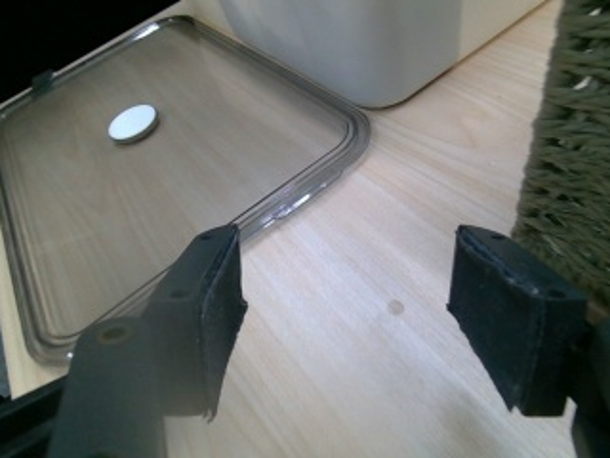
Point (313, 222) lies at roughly 19.8 cm from the camera.
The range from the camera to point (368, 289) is 16.9 cm.
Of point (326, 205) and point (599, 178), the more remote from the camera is point (326, 205).
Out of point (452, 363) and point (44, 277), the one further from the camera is point (44, 277).
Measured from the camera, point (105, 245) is 22.6 cm away.
